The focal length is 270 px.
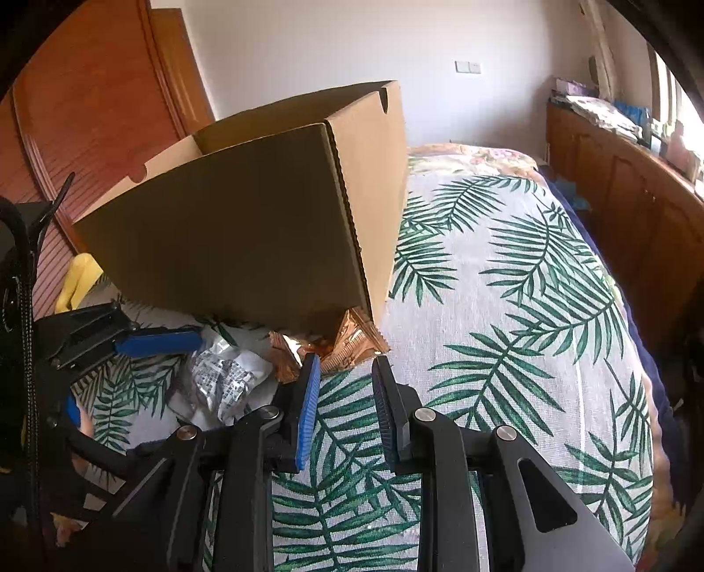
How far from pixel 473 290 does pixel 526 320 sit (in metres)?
0.042

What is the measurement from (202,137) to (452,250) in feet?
1.219

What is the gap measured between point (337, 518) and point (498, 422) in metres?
0.090

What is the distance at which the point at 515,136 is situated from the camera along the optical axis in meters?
1.423

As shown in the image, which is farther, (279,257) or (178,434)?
(279,257)

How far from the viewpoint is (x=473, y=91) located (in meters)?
1.282

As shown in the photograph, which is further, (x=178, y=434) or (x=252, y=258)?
(x=252, y=258)

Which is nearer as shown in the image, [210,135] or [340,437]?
[340,437]

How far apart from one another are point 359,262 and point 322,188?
3.7cm

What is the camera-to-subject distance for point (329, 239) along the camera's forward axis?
0.350 feet

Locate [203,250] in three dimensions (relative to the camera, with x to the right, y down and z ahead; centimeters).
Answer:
(-7.6, -2.2, 13.1)

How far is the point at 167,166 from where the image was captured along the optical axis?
0.915 feet

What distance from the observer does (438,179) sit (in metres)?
0.287

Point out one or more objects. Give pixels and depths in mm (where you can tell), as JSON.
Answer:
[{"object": "bed cover", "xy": [506, 308], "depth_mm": 152}, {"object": "wooden cabinet", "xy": [638, 198]}, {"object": "wooden wardrobe", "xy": [88, 110]}, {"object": "gold foil packet", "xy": [348, 339], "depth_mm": 139}]

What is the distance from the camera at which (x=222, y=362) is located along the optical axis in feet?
0.472

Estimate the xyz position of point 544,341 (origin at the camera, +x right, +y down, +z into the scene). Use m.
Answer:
(0.121, 0.030, 0.129)

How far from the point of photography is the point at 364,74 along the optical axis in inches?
53.55

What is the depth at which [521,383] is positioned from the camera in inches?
4.64
